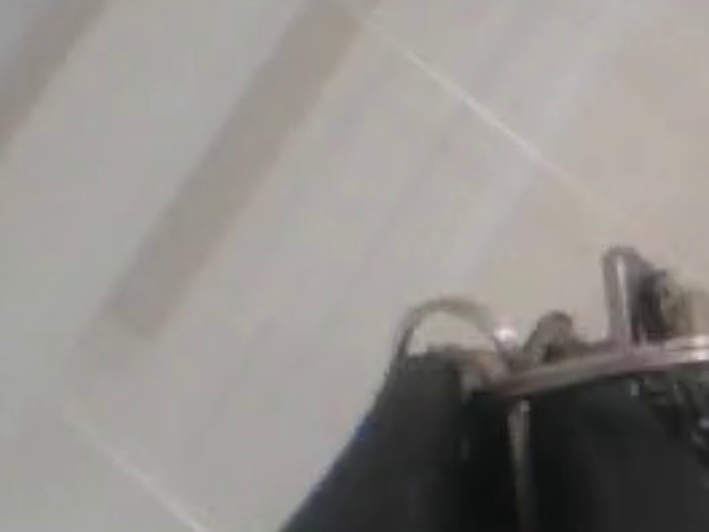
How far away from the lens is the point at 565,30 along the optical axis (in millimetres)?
359

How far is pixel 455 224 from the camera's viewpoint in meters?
0.352

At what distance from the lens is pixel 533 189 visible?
0.350 m

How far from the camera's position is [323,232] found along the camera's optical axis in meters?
0.363

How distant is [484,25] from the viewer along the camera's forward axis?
0.366 metres

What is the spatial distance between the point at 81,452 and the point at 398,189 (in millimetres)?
112

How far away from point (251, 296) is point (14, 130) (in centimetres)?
9.7

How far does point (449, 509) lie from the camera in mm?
93

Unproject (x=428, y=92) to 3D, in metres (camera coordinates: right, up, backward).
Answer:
(0.020, 0.048, -0.365)

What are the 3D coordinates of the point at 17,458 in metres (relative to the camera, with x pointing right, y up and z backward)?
(-0.092, -0.053, -0.380)

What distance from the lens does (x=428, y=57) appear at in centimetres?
36.7

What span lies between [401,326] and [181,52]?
0.111 metres

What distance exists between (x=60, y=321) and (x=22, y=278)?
0.062ft

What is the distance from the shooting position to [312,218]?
1.198 feet

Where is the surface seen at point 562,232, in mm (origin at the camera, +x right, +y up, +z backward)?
(55, 9, -347)

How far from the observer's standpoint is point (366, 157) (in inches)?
14.38
